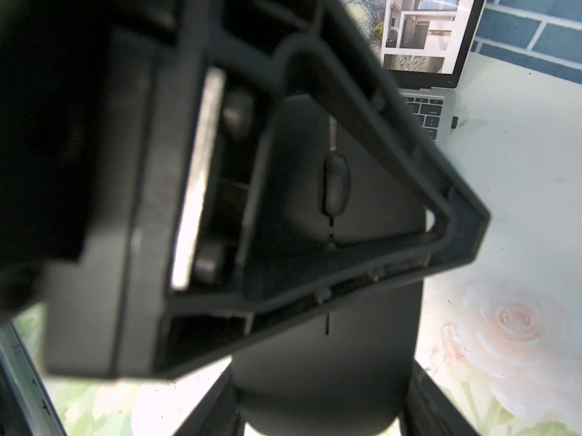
Input: How big is the depth gap between the surface at column 580, row 97 and the surface at column 462, row 401?
Output: 3.0 in
Input: How big is the depth gap between the surface at column 546, row 108 and the surface at column 576, row 357?
Output: 3.8 in
Input: How far is it from the surface at column 476, row 115 over to the surface at column 462, row 401?
Output: 12.8 in
